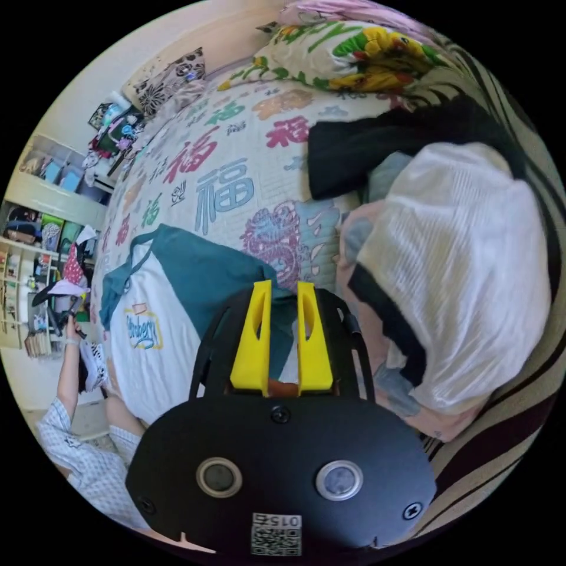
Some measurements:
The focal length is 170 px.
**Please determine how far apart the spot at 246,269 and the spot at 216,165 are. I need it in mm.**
264 millimeters

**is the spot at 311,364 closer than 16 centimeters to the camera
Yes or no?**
yes

